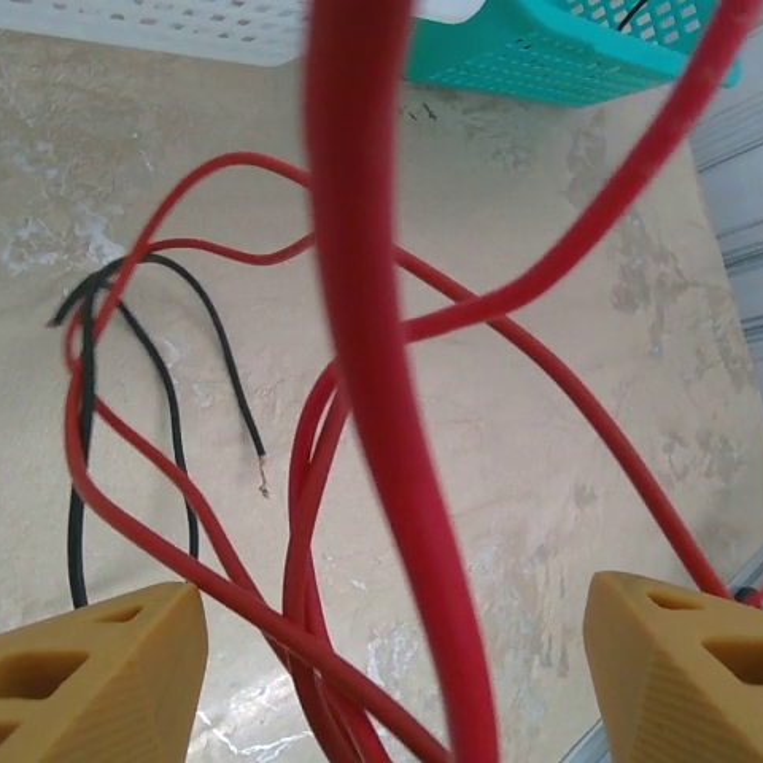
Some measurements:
Q1. If a spotlight crossed the photo starting at the left edge, would it light the white basket at x=258, y=32 before or after lighting the centre?
A1. Before.

Q2. Suppose the image is mirrored across its vertical midline. Is the white basket at x=258, y=32 then right or left of centre?
A2. Right.

